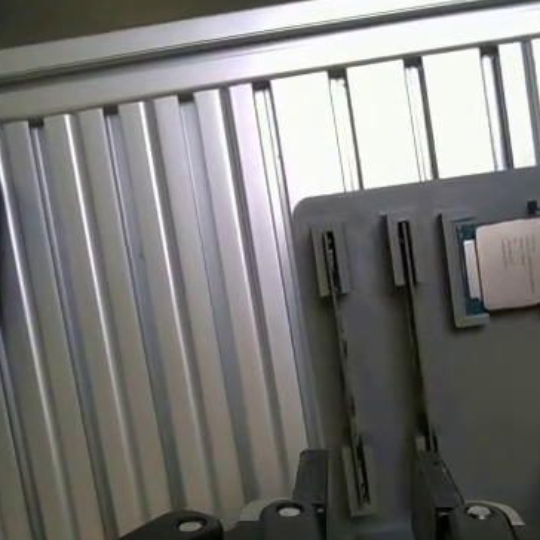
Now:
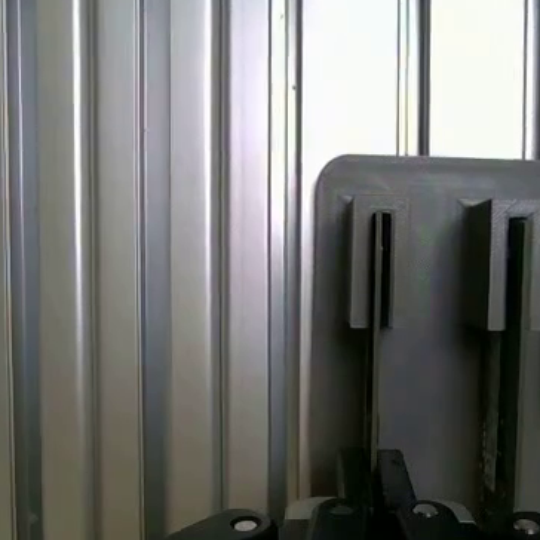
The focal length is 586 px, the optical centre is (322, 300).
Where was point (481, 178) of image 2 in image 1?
[386, 198]
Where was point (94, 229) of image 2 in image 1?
[175, 258]
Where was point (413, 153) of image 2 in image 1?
[354, 187]
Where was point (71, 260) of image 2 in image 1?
[166, 278]
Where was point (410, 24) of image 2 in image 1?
[338, 110]
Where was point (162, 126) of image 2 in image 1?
[205, 194]
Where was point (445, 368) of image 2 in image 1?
[385, 309]
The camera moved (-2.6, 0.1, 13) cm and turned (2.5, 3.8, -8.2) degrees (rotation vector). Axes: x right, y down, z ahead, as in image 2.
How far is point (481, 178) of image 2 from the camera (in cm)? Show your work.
Match in image 1: (386, 198)
Lens distortion: small
Without the rotation = (386, 198) rotated by (-2.5, -3.8, 8.2) degrees = (359, 232)
Parallax in x = 359 - 481 = -122 px
Pixels from centre = 359 - 322 = 37 px
Depth = (focal length × move right - pixels from centre × move ahead) / parallax = (586 × (-2.6) - 37 × 13) / (-122) = (-1523.6 - 481) / (-122) = -2004.6 / (-122) = 16.4 cm
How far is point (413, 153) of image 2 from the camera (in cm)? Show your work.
Match in image 1: (354, 187)
Lens distortion: small
Without the rotation = (354, 187) rotated by (-2.5, -3.8, 8.2) degrees = (329, 216)
Parallax in x = 329 - 413 = -84 px
Pixels from centre = 329 - 322 = 7 px
Depth = (focal length × move right - pixels from centre × move ahead) / parallax = (586 × (-2.6) - 7 × 13) / (-84) = (-1523.6 - 91) / (-84) = -1614.6 / (-84) = 19.2 cm
